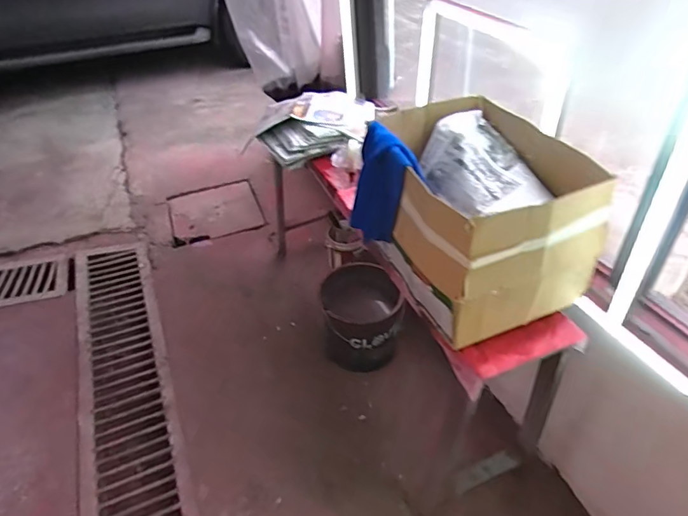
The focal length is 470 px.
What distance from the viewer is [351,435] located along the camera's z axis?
1556mm

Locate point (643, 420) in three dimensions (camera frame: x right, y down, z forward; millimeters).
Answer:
(691, 376, 1090)

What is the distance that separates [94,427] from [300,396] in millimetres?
727

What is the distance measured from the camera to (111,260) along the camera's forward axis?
2.375 m

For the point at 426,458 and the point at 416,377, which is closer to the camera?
the point at 426,458

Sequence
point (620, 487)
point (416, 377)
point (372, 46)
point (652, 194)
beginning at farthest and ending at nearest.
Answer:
point (372, 46), point (416, 377), point (620, 487), point (652, 194)

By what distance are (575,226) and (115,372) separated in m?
1.742

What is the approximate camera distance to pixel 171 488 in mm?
1477

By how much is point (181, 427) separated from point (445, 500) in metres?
0.897

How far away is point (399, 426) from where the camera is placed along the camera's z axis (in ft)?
5.050

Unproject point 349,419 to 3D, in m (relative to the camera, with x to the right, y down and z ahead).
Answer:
(0.018, 0.543, 1.592)

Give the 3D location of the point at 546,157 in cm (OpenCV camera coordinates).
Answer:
(42.9, -21.2, 100.2)

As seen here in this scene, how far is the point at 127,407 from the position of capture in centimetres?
171.5

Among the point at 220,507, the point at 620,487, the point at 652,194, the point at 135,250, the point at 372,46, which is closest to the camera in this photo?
the point at 652,194

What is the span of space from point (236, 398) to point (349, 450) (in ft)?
1.492

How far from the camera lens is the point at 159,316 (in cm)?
200.7

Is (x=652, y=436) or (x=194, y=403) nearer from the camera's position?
(x=652, y=436)

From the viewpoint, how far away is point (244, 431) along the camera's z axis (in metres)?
1.603

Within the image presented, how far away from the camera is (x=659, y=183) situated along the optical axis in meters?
0.802

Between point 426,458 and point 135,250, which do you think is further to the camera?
point 135,250

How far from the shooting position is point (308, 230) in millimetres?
2296

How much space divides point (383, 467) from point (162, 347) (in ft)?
3.294

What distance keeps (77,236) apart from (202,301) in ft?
3.065
